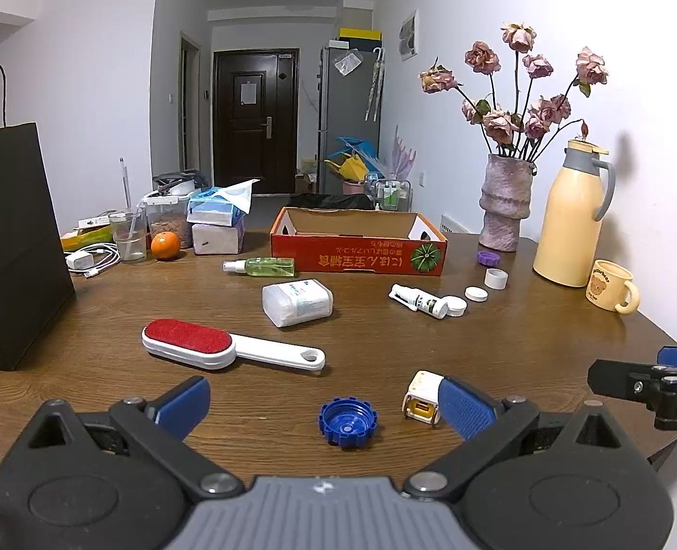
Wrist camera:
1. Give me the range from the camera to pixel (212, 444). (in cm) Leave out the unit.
28.9
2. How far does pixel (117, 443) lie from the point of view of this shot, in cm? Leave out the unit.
7.7
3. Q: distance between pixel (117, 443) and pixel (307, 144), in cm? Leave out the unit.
504.6
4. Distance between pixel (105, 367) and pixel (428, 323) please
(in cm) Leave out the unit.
44.6
